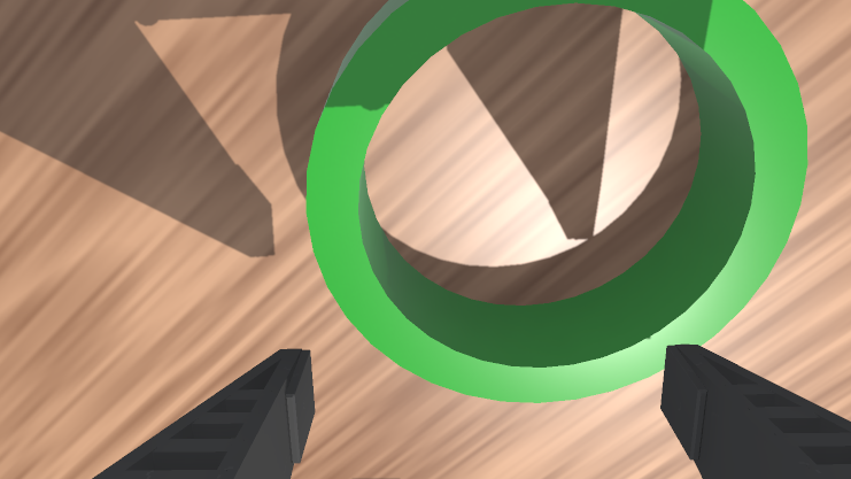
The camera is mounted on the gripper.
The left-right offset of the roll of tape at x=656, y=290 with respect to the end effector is 4cm right.
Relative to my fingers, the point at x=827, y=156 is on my right.
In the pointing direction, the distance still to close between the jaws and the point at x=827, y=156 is 3cm.
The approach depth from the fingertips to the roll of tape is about 2cm.
